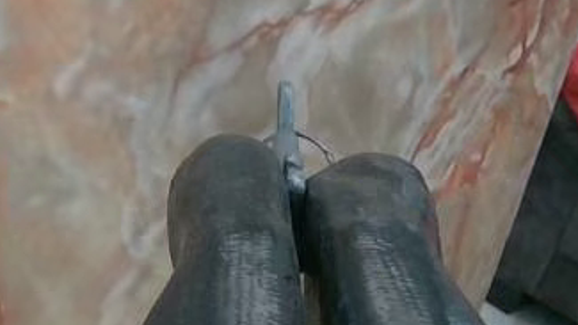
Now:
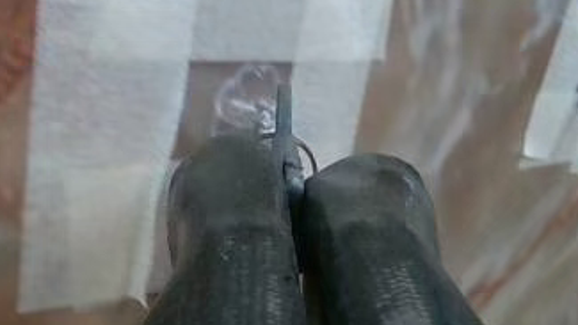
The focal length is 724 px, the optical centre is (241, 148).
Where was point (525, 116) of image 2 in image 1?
out of view
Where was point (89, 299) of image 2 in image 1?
out of view
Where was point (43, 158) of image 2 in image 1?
out of view
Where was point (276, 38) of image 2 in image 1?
out of view
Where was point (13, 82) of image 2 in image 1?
out of view
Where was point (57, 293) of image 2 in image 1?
out of view
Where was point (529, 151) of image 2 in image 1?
out of view
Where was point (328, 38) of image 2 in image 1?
out of view
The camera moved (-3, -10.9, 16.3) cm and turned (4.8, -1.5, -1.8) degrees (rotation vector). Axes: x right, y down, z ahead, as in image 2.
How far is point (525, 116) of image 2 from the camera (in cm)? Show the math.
Same point in image 1: out of view, so can't triangulate
Estimated depth: about 27.9 cm
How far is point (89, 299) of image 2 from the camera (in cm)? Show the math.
Same point in image 1: out of view, so can't triangulate
Estimated depth: about 15.2 cm
